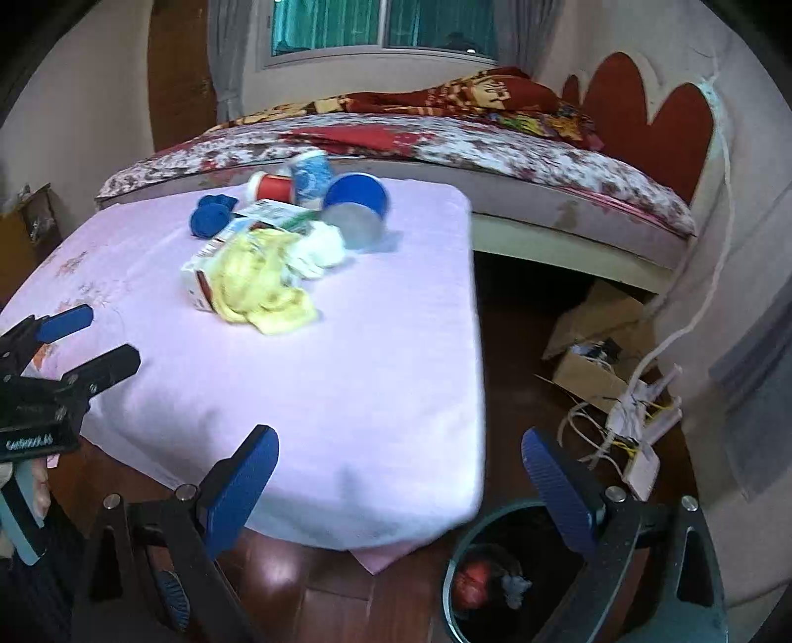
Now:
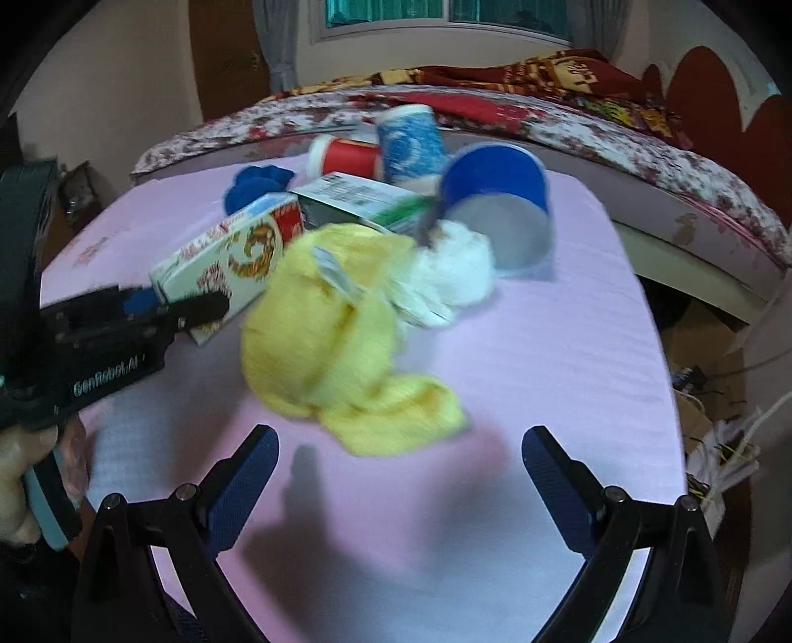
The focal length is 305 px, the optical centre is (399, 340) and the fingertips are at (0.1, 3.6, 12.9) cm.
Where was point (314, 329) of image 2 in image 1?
[246, 269]
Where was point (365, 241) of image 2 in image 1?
[274, 235]
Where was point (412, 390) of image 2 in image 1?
[290, 295]
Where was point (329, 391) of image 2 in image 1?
[250, 299]
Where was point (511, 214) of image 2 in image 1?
[354, 215]
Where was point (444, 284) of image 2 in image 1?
[314, 254]
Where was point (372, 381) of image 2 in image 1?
[271, 292]
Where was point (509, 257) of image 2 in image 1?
[357, 240]
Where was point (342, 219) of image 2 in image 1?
[264, 227]
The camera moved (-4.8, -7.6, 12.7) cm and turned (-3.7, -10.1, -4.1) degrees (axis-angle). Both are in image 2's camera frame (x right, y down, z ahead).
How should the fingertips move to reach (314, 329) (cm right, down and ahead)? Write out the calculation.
In image 1: (246, 269)
Lens distortion: too large to triangulate
Depth by eye ~ 10.5 cm
Right of the camera = (x - centre x) * depth / focal length = (314 - 399) * 10.5 / 305 = -2.9 cm
Down from the camera = (y - centre y) * depth / focal length = (329 - 340) * 10.5 / 305 = -0.4 cm
From the fingertips = (right, down, depth) - fingertips = (-2.9, -0.4, 10.5) - (0.1, 3.6, 12.9) = (-3.0, -4.0, -2.4) cm
Between the fingers? no
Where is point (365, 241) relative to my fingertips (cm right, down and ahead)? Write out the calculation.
In image 1: (274, 235)
Lens distortion: too large to triangulate
Depth by eye ~ 14.5 cm
Right of the camera ~ -1.7 cm
Down from the camera ~ -4.9 cm
From the fingertips = (right, down, depth) - fingertips = (-1.7, -4.9, 14.5) - (0.1, 3.6, 12.9) = (-1.8, -8.5, 1.6) cm
Between the fingers? no
